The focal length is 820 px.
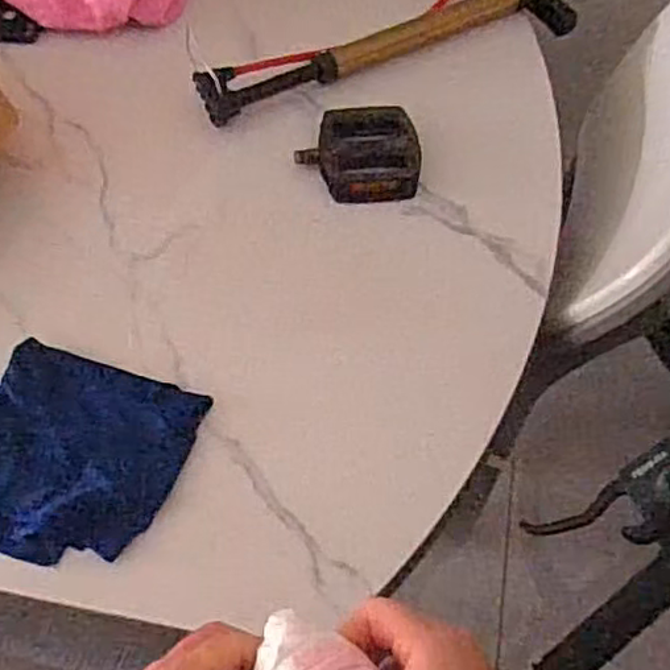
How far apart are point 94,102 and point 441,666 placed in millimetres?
634

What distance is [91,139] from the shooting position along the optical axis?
0.769m

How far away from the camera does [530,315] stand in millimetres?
693

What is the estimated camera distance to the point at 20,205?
714mm

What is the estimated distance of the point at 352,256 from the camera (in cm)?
73.1

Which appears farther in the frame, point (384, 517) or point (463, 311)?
point (463, 311)

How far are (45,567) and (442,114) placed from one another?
0.541 m

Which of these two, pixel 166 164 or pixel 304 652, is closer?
pixel 304 652

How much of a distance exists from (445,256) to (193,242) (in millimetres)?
225

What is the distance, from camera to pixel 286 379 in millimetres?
674

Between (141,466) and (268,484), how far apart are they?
9.6 centimetres

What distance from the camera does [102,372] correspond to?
0.634m

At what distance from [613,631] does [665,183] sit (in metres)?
0.394

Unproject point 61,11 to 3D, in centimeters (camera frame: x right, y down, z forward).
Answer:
(-27.5, -32.6, 80.8)

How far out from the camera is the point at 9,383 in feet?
2.050

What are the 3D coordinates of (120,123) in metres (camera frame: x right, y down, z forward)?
(-0.208, -0.206, 0.785)

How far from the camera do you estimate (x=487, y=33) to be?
33.17 inches

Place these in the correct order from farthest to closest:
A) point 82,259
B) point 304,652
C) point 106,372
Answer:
point 82,259 > point 106,372 > point 304,652

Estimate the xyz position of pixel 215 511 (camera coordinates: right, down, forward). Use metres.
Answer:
(-0.089, 0.131, 0.609)

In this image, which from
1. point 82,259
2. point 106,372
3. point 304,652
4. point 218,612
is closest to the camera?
point 304,652

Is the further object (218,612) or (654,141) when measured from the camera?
(654,141)

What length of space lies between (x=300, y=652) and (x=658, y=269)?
431 millimetres

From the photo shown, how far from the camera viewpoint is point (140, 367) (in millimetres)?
658
